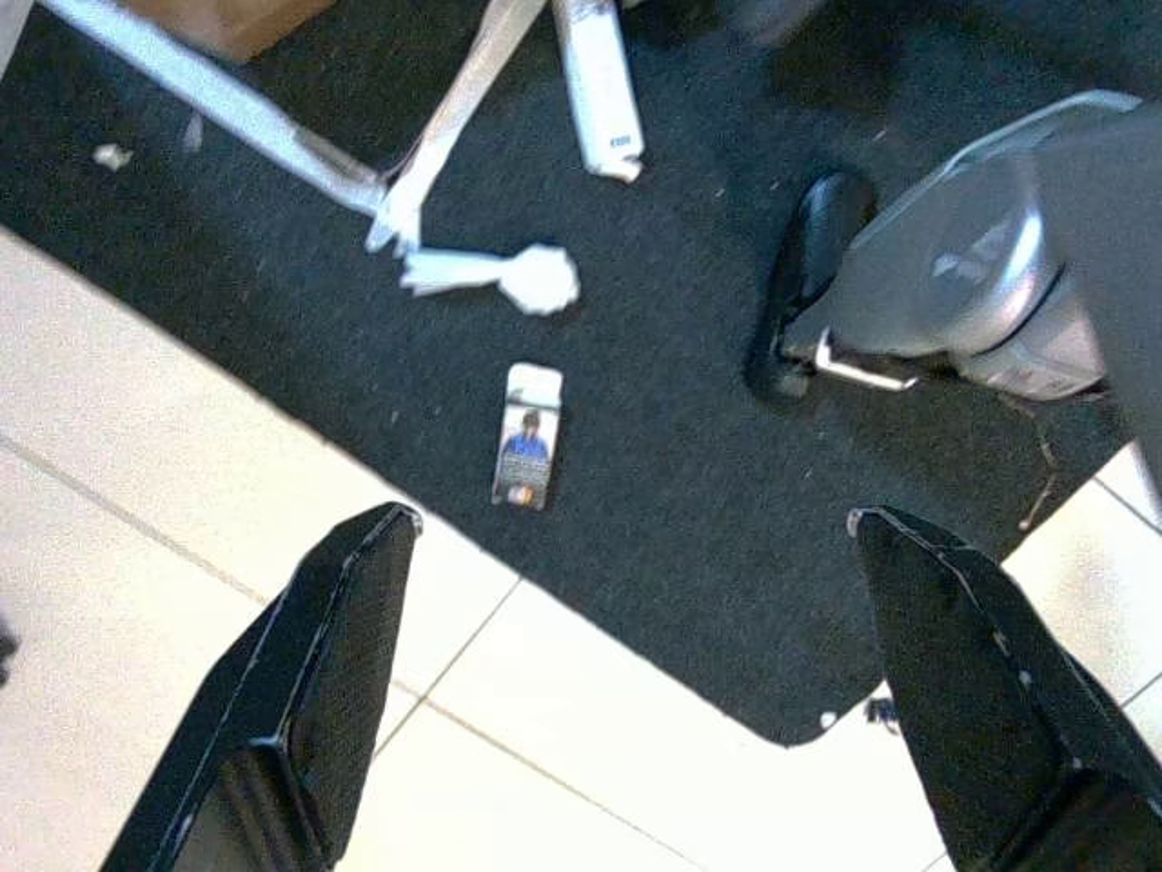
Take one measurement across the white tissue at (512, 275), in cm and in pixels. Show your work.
Physical size ≈ 14.6 cm
Edge pixels: (406, 258), (578, 286)
Size in the image = √((578 − 406)² + (286 − 258)²) = 174 px
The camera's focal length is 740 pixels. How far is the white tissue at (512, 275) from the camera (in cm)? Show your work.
Depth = focal length × physical size / size in the image = 740 × 14.6 / 174 = 62.1 cm
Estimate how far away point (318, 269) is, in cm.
61.7
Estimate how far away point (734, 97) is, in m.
0.580
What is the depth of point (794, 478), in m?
0.679
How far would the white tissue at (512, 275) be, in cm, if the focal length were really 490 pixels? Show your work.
Depth = focal length × physical size / size in the image = 490 × 14.6 / 174 = 41.1 cm
